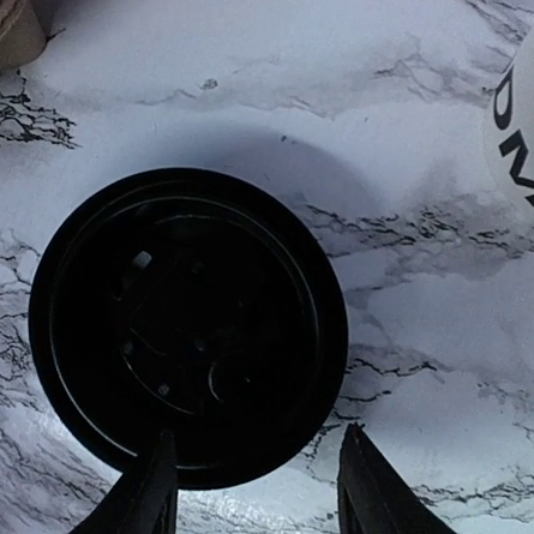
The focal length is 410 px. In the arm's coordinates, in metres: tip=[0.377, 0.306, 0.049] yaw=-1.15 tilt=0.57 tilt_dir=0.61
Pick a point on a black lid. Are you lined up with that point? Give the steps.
Black lid: at (186, 315)
Spot straight below the gripper: (262, 435)
Gap right in the picture ≈ -0.026 m
Gap up in the picture ≈ 0.033 m
Picture right, in the arm's axes = (cos(yaw), sin(yaw)) = (cos(-1.15), sin(-1.15)) = (0.408, -0.913)
Picture up, in the arm's axes = (-sin(yaw), cos(yaw)) = (0.913, 0.408)
Move = gap right × picture right + gap up × picture up = -0.026 × (0.408, -0.913) + 0.033 × (0.913, 0.408) = (0.020, 0.037) m
New position = tip + move = (0.377, 0.306) + (0.020, 0.037) = (0.397, 0.343) m
Length of the move = √(0.020² + 0.037²) = 0.042 m
Lined up (within 0.02 m)? 0.042 ≥ 0.02, so no
